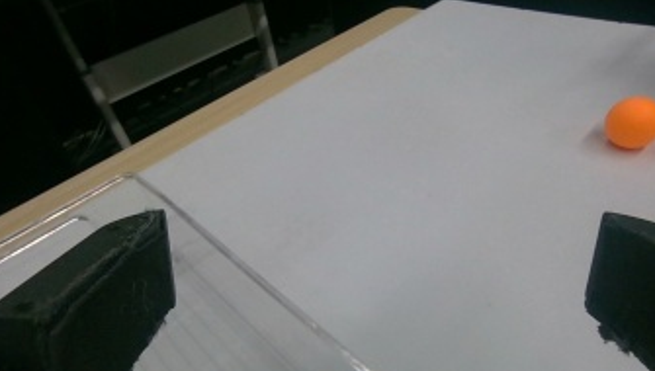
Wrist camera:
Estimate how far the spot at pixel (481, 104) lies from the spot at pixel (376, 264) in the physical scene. 22.6 cm
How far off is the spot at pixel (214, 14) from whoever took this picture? 183.9 cm
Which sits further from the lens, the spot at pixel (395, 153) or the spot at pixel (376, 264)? the spot at pixel (395, 153)
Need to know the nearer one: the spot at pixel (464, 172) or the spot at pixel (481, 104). the spot at pixel (464, 172)
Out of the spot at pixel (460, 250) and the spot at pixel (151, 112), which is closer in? the spot at pixel (460, 250)
